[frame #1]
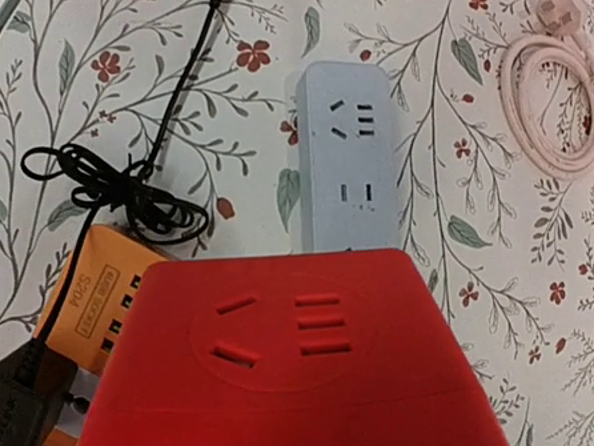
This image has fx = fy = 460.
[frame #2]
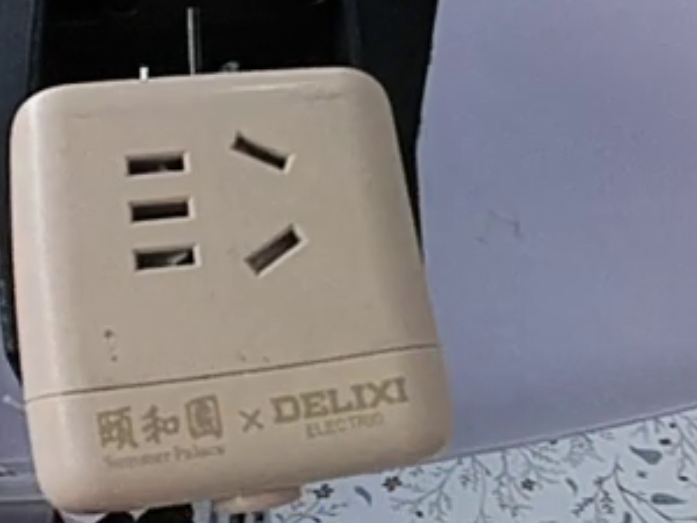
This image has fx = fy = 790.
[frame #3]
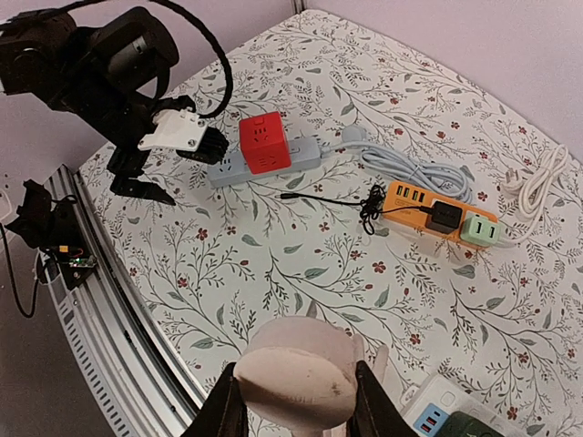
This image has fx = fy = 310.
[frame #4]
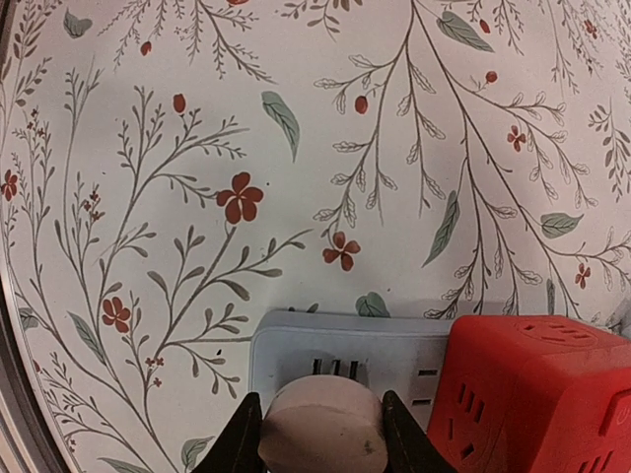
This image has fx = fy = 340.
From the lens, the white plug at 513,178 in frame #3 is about 41 cm away.
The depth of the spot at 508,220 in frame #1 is 27 cm.
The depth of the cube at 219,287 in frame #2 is 10 cm.
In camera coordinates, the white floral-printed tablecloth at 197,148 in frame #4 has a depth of 13 cm.
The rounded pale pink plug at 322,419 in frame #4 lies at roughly 7 cm from the camera.
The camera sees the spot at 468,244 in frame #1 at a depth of 26 cm.
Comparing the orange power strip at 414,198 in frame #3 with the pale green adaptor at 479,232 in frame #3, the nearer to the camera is the pale green adaptor.
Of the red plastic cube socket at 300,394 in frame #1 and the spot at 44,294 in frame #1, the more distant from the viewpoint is the spot at 44,294 in frame #1.
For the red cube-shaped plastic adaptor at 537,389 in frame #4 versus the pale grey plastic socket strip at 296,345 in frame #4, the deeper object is the pale grey plastic socket strip.
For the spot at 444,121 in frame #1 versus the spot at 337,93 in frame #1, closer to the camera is the spot at 337,93 in frame #1.
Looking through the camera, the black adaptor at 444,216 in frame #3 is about 35 cm away.
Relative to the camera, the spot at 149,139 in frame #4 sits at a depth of 13 cm.
